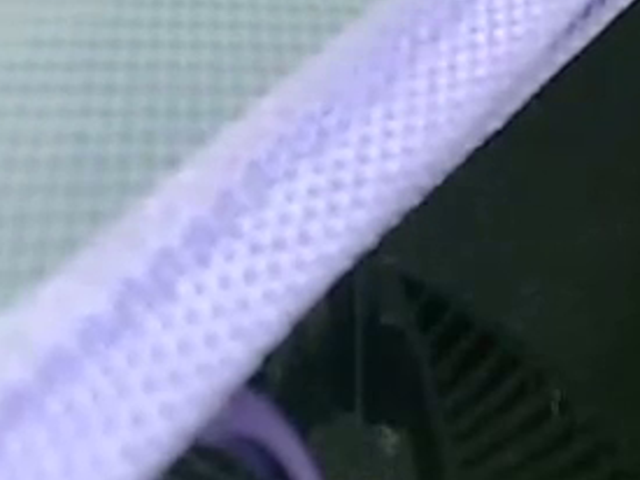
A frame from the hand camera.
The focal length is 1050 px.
whats closer to the camera the point at <520, 322> or the point at <375, 117>

The point at <375, 117>.

the depth at the point at <287, 175>?

9.2 cm.

Estimate the camera's range to the point at <38, 448>.

8.1 cm.

Please tell me whether the point at <166, 52> or the point at <54, 448> is farther from the camera.

The point at <166, 52>.

What depth does the camera see the point at <257, 469> at?

9.5 cm.

What is the direct line distance between the point at <166, 52> and the point at <520, 322>?

13.1 cm.

